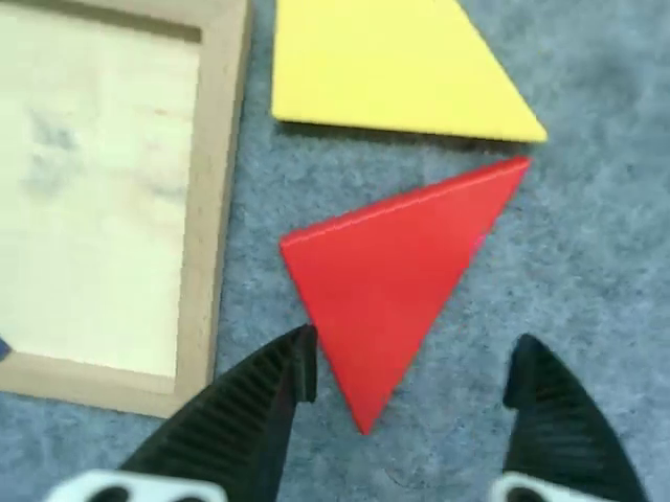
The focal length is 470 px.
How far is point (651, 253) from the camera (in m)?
0.136
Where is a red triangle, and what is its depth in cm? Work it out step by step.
Location: (375, 271)
Edges: (323, 222), (447, 297)
Apparent size = sqrt((447 - 323)^2 + (297 - 222)^2) = 145 px
True size ≈ 4.1 cm
Depth = focal length * true size / apparent size = 470 * 4.1 / 145 = 13.3 cm
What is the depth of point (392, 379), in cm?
14.2
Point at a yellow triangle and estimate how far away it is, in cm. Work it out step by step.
Location: (399, 65)
Edges: (274, 52), (505, 72)
Apparent size = sqrt((505 - 274)^2 + (72 - 52)^2) = 232 px
True size ≈ 5.5 cm
Depth = focal length * true size / apparent size = 470 * 5.5 / 232 = 11.1 cm
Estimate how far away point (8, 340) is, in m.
0.148
